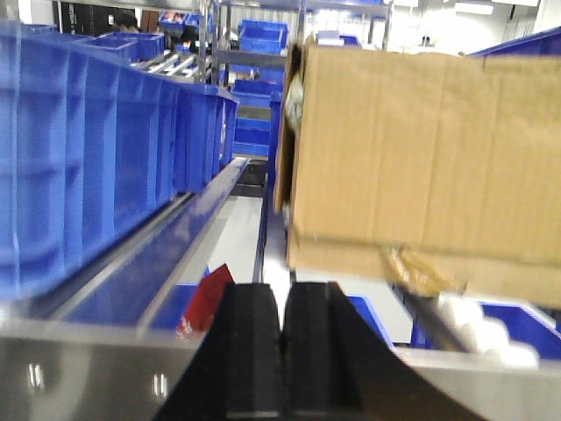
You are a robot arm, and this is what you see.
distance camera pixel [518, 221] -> Approximately 13.3 inches.
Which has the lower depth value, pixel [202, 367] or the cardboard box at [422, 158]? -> Pixel [202, 367].
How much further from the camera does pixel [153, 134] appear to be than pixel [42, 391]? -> Approximately 12.1 inches.
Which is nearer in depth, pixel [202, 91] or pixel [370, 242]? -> Pixel [370, 242].
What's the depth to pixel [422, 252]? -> Approximately 14.0 inches.
